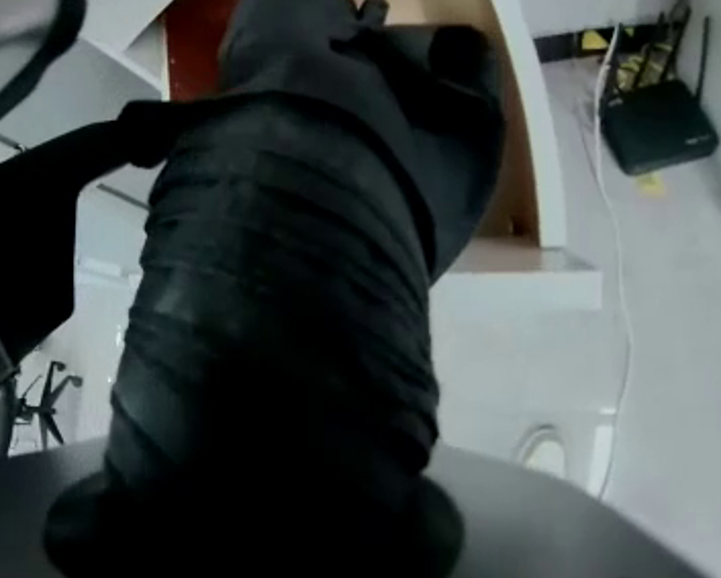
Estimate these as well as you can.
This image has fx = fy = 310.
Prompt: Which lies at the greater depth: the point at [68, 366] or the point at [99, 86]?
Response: The point at [68, 366]

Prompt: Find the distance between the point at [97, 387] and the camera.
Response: Approximately 122.5cm

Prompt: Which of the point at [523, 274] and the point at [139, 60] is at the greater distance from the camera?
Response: The point at [139, 60]

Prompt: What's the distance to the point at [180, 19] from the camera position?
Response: Approximately 21.5cm

